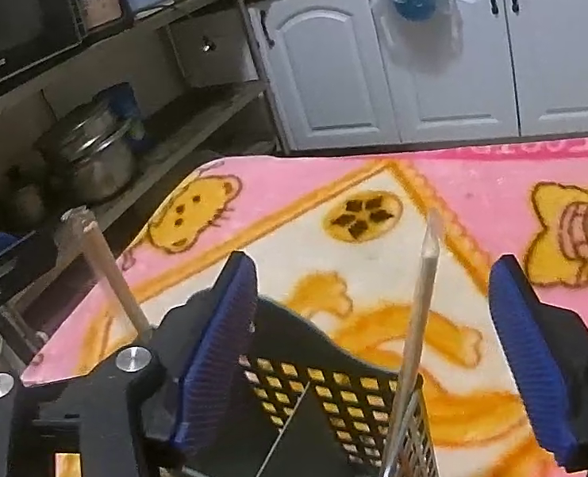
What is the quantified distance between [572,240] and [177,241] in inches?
17.92

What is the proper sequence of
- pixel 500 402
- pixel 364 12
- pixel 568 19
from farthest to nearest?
pixel 364 12 → pixel 568 19 → pixel 500 402

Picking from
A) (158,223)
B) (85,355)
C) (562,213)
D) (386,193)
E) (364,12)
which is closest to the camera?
(562,213)

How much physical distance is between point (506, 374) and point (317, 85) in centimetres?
144.2

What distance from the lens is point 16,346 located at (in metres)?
0.94

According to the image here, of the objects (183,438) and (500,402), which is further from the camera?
(500,402)

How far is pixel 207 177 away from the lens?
711mm

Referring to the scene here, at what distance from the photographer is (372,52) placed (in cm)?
145.5

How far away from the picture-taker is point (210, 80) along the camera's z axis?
68.84 inches

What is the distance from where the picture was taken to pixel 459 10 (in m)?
1.25

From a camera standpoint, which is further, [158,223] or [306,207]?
[158,223]

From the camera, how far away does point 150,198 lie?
138.9 centimetres

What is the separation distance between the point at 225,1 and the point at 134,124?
1.901ft

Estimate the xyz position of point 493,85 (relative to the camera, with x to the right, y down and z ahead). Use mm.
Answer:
(618, -465, 1367)

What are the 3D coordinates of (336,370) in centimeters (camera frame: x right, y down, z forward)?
(1.9, 6.5, 23.1)

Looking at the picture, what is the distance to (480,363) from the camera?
33.4 cm

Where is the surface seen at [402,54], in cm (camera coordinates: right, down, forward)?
(33.5, -57.5, 142.0)

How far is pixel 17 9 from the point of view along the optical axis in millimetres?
780

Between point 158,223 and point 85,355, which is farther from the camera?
point 158,223

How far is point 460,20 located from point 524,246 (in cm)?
111.4

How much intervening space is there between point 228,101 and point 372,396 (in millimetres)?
1426

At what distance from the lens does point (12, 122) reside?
1198mm

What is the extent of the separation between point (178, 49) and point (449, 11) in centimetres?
101.4
